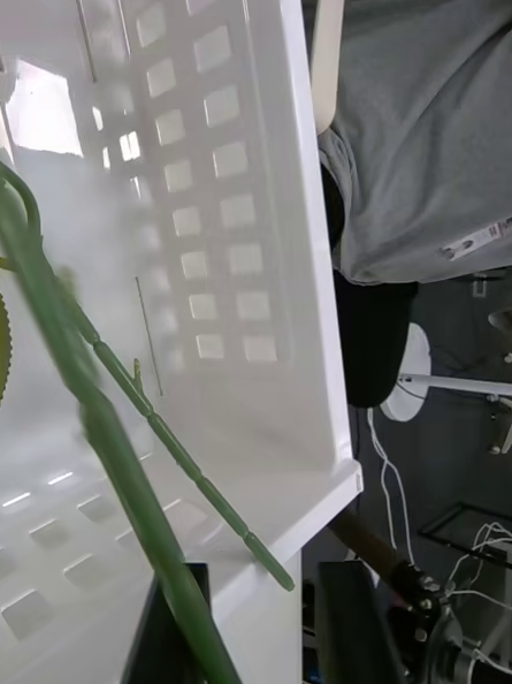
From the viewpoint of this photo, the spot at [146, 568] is 191mm away.
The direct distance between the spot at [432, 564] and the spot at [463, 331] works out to 1300mm.
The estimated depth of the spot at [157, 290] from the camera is 272mm.
